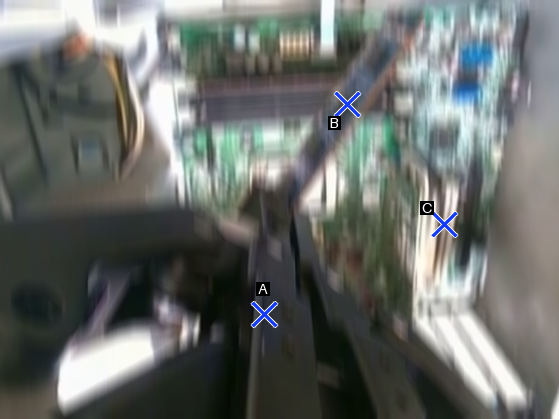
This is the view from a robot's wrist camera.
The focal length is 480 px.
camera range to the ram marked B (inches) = 6.1
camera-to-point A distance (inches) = 3.4
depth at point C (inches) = 15.0
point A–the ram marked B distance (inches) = 3.5
